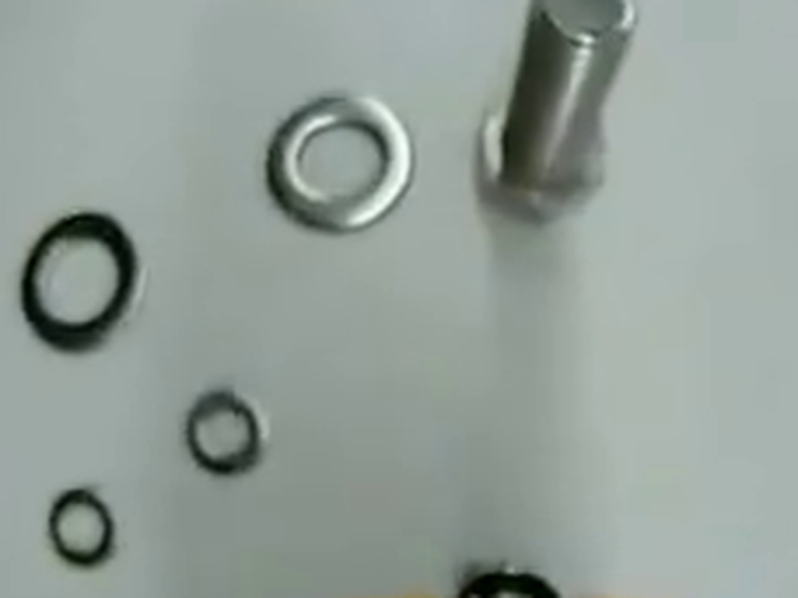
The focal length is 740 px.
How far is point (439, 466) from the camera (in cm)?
16.0
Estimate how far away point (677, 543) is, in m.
0.158
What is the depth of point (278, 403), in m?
0.161
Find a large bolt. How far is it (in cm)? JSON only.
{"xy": [554, 92], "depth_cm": 13.5}
